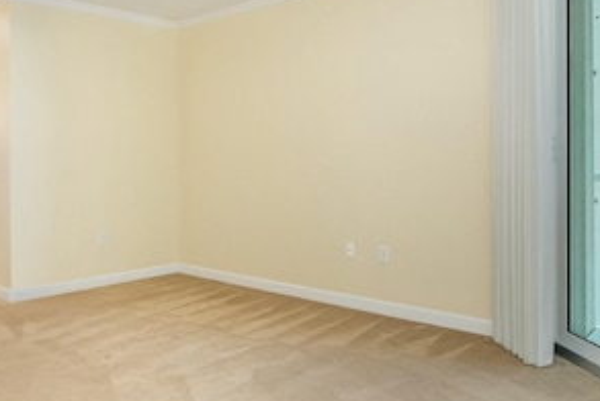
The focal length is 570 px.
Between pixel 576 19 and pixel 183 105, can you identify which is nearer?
pixel 576 19

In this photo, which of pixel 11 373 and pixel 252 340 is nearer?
pixel 11 373

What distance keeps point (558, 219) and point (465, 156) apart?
2.42 feet

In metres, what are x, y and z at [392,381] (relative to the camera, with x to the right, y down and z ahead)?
(0.46, 0.96, 3.22)

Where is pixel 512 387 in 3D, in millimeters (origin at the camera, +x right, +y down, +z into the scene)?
(1067, 957, 3195)

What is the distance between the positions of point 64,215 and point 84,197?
0.27 m

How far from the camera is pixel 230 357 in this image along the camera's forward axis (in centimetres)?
349

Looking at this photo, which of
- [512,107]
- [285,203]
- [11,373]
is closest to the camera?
[11,373]

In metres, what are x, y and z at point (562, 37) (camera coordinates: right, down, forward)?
(1.53, -0.99, 3.60)

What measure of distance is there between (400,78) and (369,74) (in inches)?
10.7

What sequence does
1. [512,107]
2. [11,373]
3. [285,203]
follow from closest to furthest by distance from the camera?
1. [11,373]
2. [512,107]
3. [285,203]

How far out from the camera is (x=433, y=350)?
3737mm

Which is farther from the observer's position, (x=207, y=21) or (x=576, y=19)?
(x=207, y=21)

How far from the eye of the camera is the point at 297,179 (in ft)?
16.5

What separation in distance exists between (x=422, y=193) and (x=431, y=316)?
89 cm

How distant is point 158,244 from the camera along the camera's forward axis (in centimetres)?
581

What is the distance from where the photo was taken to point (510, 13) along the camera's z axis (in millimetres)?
3615

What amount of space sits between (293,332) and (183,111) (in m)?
2.90

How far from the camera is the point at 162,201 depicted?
584cm

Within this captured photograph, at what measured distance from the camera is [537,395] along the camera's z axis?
3.10m

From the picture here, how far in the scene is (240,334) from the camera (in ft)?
13.0

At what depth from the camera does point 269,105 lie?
17.0ft

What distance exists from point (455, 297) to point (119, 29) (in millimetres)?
3877
